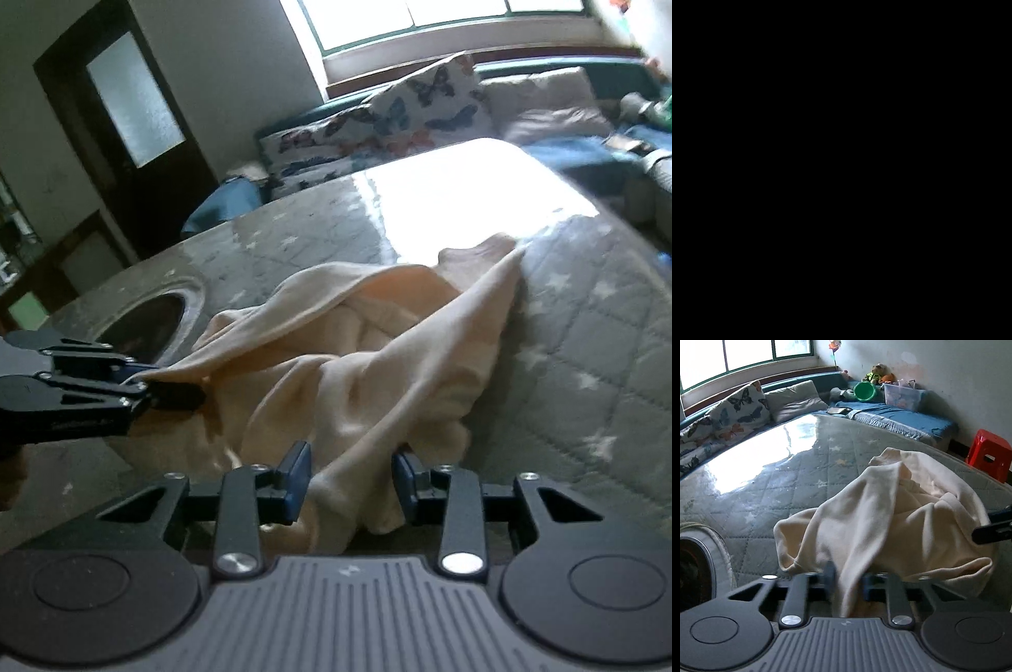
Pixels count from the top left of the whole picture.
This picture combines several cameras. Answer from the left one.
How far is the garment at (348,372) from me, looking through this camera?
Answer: 0.6 feet
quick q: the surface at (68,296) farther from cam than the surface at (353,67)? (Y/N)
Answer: Y
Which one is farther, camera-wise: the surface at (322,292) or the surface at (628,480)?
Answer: the surface at (322,292)
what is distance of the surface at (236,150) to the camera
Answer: 6.7 feet
